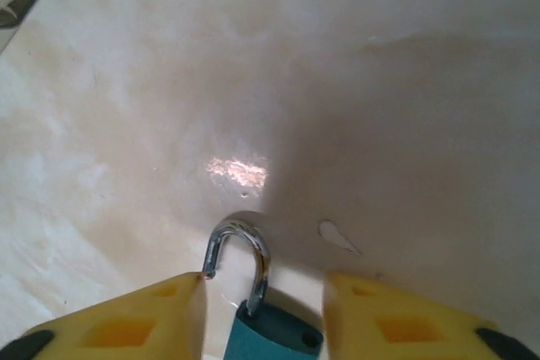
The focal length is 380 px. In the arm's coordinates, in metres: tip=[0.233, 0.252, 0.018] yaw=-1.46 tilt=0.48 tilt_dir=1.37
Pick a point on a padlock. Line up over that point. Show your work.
Padlock: at (272, 343)
Going straight down, the gripper lands at: (281, 269)
Gap right in the picture ≈ 0.002 m
Gap up in the picture ≈ -0.015 m
Picture right, in the arm's axes = (cos(yaw), sin(yaw)) = (cos(-1.46), sin(-1.46)) = (0.111, -0.994)
Picture up, in the arm's axes = (-sin(yaw), cos(yaw)) = (0.994, 0.111)
Move = gap right * picture right + gap up * picture up = 0.002 * (0.111, -0.994) + (-0.015) * (0.994, 0.111) = (-0.015, -0.004) m
Target = tip + move = (0.233, 0.252) + (-0.015, -0.004) = (0.218, 0.248) m
Length of the move = sqrt((-0.015)^2 + (-0.004)^2) = 0.016 m
Lined up already (within 0.02 m)? 0.016 < 0.02, so yes
